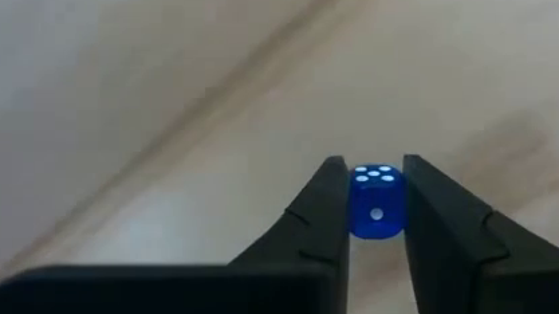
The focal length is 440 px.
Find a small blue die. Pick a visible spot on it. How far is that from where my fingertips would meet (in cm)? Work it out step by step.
Where the fingertips would meet: at (377, 172), depth ≈ 11.0 cm
Small blue die: at (374, 203), depth ≈ 10.0 cm
Ahead = object depth − fingertip depth = 10.0 − 11.0 = -1.0 cm
Right of the fingertips ≈ -0.2 cm
Down from the fingertips ≈ 0.5 cm
Straight-line distance = √(ahead² + right² + down²) = √((-1.0)² + (-0.2)² + 0.5²) = 1.1 cm
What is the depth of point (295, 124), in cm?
11.8
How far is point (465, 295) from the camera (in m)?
0.064
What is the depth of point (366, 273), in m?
0.129
